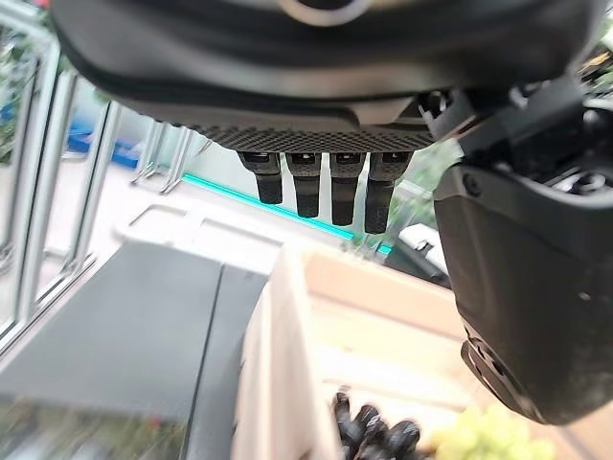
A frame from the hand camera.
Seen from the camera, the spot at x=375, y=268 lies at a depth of 14.5 in.
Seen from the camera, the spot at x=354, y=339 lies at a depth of 15.0 in.
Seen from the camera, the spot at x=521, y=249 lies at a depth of 2.7 in.
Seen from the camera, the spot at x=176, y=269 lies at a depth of 16.3 in.
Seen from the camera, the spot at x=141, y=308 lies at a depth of 12.8 in.
